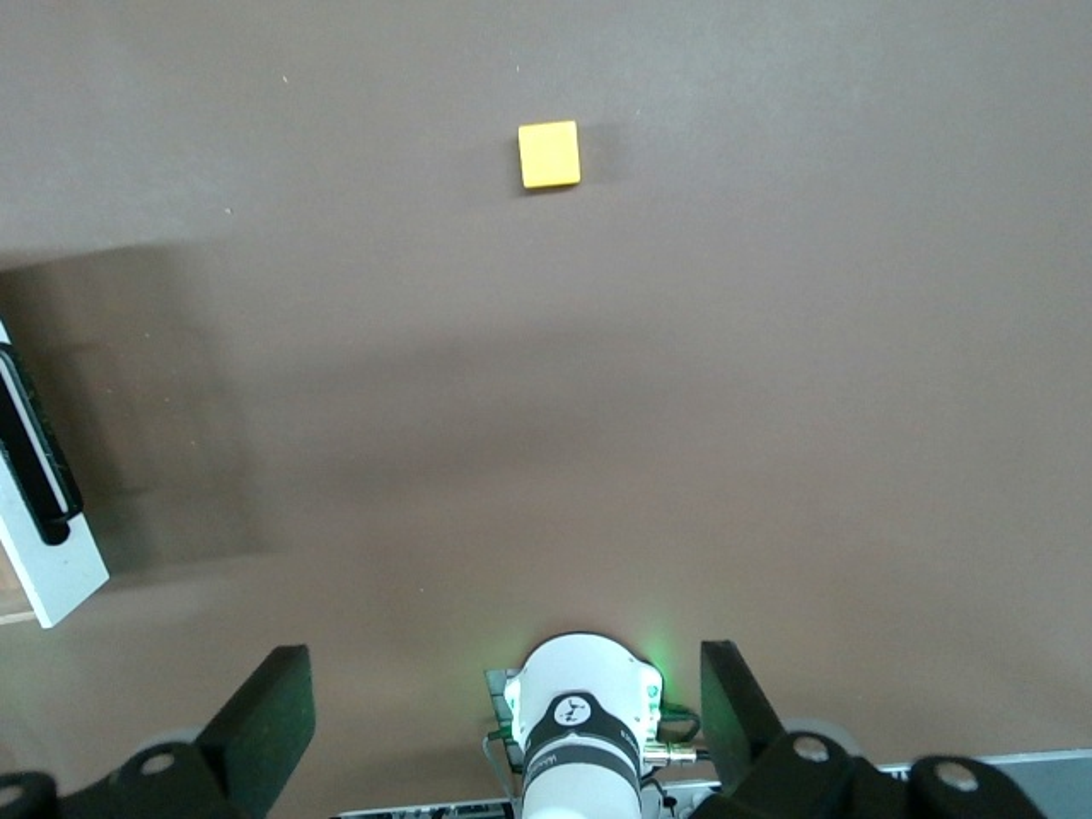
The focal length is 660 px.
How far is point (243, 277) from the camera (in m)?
0.661
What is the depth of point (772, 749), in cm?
10.7
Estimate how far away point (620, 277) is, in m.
0.642
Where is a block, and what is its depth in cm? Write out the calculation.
Location: (548, 144)
Endpoints: (546, 122), (552, 185)
Size in the image = sqrt((552 - 546)^2 + (185 - 122)^2) = 63 px
Physical size: about 5.2 cm
Depth = focal length * physical size / size in the image = 660 * 5.2 / 63 = 54.5 cm
